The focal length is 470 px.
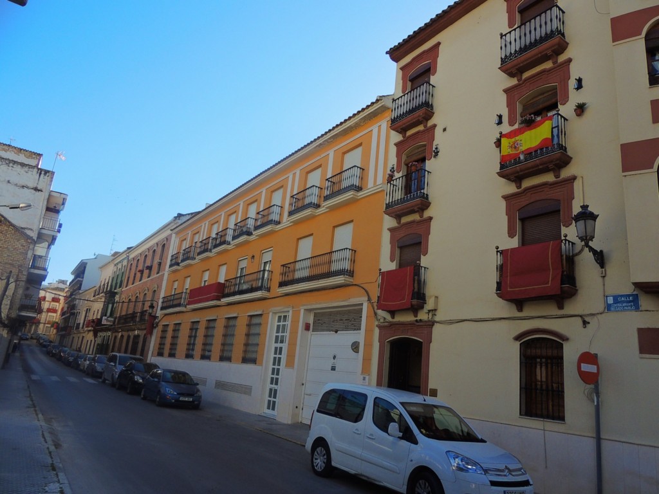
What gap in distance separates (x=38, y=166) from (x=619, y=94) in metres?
40.7

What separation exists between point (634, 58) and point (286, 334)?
1336 cm

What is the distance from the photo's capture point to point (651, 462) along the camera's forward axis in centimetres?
748

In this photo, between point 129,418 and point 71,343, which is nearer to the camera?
point 129,418

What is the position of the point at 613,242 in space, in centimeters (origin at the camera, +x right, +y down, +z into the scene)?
(530, -9, 873)

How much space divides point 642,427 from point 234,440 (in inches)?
340

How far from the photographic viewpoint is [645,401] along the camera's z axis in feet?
25.5

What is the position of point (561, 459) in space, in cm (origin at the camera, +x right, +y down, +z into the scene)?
(424, 388, 855)

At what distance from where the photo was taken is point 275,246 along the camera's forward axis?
65.5 feet

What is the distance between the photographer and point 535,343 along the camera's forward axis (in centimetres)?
966

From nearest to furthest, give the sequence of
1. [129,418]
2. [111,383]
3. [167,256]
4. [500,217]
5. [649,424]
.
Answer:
[649,424] → [500,217] → [129,418] → [111,383] → [167,256]

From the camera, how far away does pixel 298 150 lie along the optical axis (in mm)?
19562

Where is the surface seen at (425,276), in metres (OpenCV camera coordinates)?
(2.54, 0.78, 12.45)

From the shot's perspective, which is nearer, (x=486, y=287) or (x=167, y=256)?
(x=486, y=287)

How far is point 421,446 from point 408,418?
0.56 m

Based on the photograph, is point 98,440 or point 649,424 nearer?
point 649,424

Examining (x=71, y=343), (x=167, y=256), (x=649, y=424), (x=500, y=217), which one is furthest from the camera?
(x=71, y=343)

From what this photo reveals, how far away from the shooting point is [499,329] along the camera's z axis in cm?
1022

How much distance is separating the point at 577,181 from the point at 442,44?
22.9ft

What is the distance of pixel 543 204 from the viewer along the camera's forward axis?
10.2m

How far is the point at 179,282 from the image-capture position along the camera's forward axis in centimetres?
2986

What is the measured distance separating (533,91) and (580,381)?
21.8ft

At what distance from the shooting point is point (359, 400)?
8.26 metres
